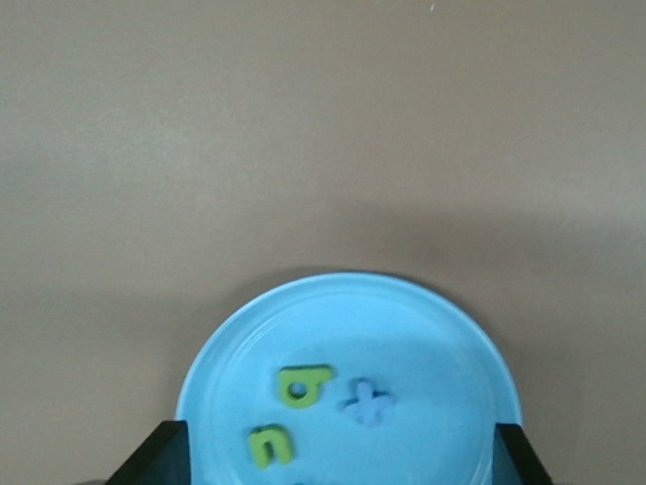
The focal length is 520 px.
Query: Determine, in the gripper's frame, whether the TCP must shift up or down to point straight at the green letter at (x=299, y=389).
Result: down
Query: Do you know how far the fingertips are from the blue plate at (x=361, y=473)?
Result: about 17.2cm
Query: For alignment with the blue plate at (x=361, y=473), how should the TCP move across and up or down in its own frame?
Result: 0.3cm right / 8.6cm down
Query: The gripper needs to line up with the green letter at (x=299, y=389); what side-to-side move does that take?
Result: 3.5cm left
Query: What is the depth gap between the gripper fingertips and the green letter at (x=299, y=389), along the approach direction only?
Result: about 14.6cm
